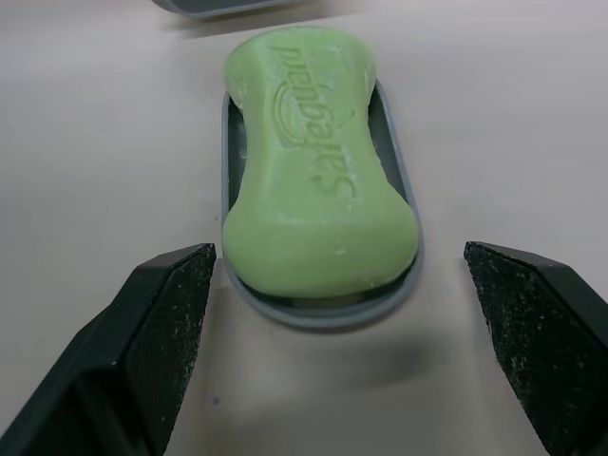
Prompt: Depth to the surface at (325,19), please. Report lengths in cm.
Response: 16.5cm

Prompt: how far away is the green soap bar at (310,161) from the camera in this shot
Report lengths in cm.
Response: 9.4cm

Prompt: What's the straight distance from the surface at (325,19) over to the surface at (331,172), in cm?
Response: 10.9cm

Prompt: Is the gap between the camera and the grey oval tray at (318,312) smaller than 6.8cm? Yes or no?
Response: No

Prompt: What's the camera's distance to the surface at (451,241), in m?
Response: 0.105m

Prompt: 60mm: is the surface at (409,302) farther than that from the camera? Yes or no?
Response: Yes

